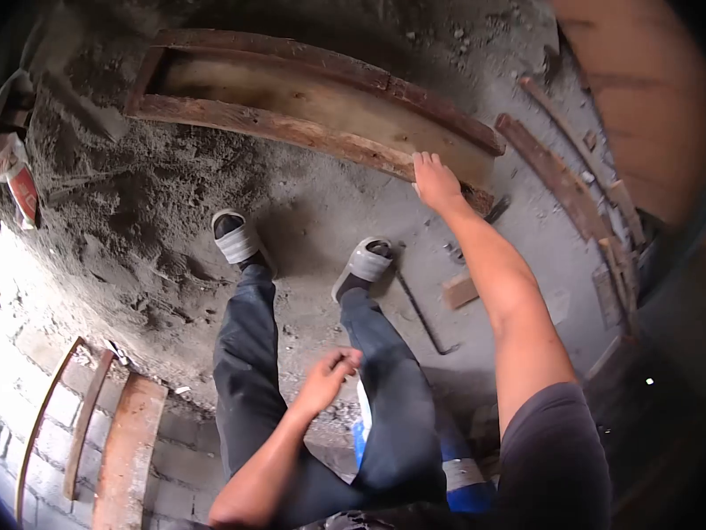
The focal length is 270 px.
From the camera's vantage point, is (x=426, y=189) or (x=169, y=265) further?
(x=169, y=265)

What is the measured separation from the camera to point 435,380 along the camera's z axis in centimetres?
125.4

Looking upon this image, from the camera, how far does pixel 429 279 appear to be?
0.958 metres

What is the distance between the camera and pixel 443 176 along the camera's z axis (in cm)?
47.1

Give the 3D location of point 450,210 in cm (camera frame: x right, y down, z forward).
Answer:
(16.4, -9.2, 43.0)

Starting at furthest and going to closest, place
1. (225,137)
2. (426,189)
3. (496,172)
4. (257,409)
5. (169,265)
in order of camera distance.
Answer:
(496,172) > (169,265) > (225,137) > (426,189) > (257,409)

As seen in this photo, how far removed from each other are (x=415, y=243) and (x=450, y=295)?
0.278 m

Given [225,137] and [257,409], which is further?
[225,137]

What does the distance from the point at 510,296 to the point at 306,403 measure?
30.8cm

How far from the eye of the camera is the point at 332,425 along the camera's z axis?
4.182ft

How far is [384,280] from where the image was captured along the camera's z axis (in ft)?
2.956

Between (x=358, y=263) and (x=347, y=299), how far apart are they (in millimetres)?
109

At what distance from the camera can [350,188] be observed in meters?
0.757

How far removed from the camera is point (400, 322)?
1.030 meters

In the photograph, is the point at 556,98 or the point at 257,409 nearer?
the point at 257,409

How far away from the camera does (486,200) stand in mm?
584

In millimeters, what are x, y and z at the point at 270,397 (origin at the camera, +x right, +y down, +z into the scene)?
(-141, 229, 412)

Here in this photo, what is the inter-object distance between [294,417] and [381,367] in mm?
250

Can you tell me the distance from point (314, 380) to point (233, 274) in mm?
535

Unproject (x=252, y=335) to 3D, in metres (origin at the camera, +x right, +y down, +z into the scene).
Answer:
(-0.203, 0.143, 0.514)

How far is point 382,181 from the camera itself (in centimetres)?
76.5

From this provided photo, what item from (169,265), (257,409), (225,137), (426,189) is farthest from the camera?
(169,265)

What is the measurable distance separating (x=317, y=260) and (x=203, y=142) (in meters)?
0.491
